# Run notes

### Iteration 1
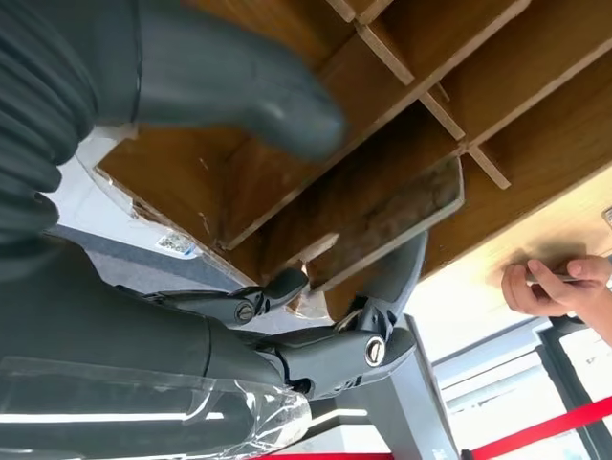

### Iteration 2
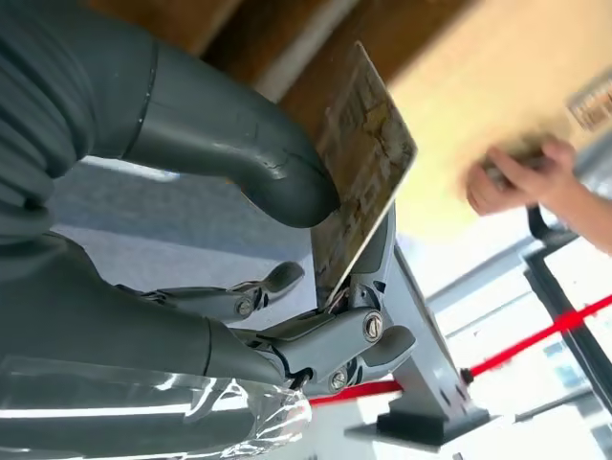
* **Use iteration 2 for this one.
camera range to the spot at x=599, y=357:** 10 feet
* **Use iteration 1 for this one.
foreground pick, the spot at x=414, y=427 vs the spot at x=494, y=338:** The spot at x=414, y=427
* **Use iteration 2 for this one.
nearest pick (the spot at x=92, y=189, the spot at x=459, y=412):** The spot at x=459, y=412
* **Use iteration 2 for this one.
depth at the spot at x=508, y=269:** 12 feet
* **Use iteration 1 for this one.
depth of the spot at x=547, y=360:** 11 feet
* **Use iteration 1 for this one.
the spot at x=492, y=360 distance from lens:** 11 feet
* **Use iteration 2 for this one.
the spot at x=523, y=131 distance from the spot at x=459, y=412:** 3 feet
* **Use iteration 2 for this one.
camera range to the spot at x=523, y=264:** 12 feet
